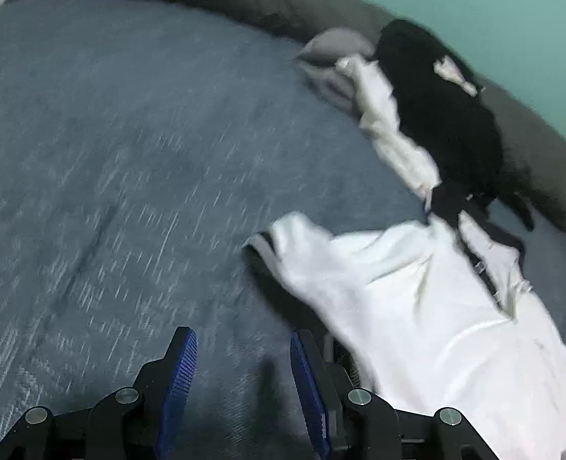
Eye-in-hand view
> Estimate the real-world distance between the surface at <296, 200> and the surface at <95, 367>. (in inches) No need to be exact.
Approximately 7 inches.
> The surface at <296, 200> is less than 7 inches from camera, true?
No.
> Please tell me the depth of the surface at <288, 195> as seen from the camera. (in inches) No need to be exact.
Approximately 10 inches.
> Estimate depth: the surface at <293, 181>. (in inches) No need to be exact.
Approximately 10 inches.
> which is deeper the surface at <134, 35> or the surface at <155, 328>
The surface at <134, 35>.
